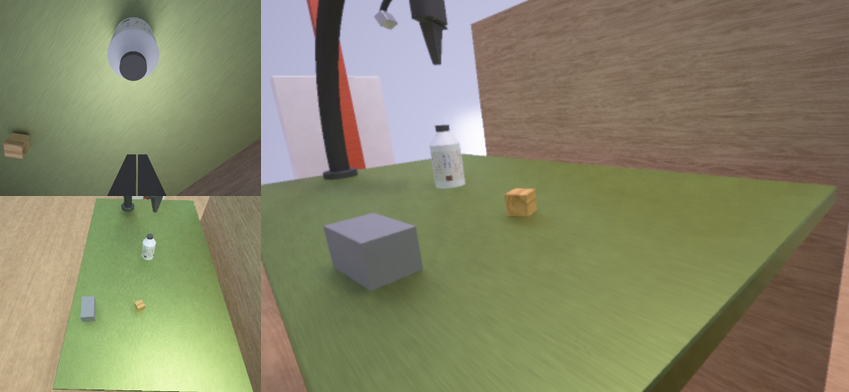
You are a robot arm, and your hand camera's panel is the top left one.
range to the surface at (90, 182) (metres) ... 0.516
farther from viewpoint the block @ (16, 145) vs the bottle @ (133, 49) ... block
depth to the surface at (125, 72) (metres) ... 0.223
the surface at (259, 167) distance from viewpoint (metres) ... 0.517
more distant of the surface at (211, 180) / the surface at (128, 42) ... surface at (211, 180)
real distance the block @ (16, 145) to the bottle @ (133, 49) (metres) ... 0.328
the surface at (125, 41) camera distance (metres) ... 0.235
